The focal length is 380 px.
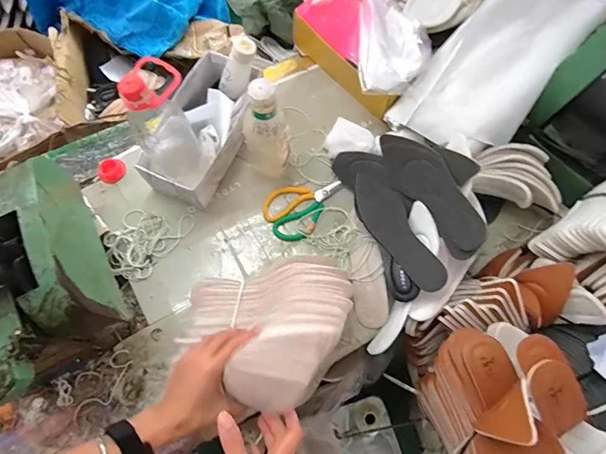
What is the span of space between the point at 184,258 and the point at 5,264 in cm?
29.3

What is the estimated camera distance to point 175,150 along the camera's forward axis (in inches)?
26.31

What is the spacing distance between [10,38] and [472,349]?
1536mm

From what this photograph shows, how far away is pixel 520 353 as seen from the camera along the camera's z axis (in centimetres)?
45.5

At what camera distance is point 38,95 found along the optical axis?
1147 mm

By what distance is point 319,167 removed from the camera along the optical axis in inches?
29.69

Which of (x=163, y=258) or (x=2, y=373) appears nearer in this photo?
(x=2, y=373)

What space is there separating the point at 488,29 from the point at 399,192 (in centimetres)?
31.5

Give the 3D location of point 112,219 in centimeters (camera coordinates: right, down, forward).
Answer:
(-36.2, -1.6, 71.7)

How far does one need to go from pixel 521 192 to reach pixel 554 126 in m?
0.152

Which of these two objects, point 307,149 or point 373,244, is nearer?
point 373,244

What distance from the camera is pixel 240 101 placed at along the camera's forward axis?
0.710 m

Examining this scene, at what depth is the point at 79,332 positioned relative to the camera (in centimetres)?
48.7

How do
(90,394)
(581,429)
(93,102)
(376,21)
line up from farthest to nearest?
(93,102) → (376,21) → (90,394) → (581,429)

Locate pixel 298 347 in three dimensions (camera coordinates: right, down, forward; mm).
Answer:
(-5, 141, 455)

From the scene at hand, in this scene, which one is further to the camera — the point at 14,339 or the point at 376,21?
the point at 376,21

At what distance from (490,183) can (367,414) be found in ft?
1.985

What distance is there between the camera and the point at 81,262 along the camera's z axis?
494 mm

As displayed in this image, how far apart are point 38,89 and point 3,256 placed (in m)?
0.968

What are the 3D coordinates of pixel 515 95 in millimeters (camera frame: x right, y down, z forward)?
(355, -222, 647)

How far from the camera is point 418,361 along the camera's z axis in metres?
0.718

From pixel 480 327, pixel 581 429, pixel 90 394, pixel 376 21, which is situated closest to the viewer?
pixel 581 429

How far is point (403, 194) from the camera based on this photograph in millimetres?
666
